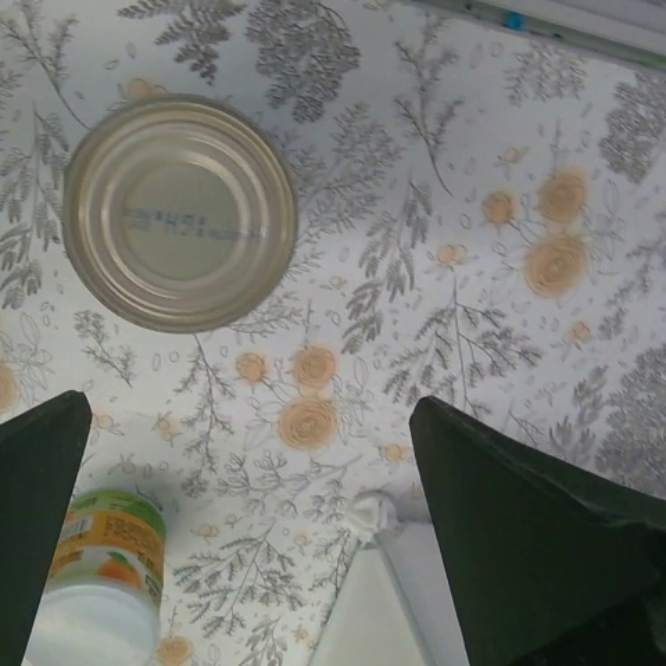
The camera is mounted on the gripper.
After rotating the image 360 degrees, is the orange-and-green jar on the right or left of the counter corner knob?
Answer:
left
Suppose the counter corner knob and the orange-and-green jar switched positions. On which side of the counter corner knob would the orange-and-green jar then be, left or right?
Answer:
right
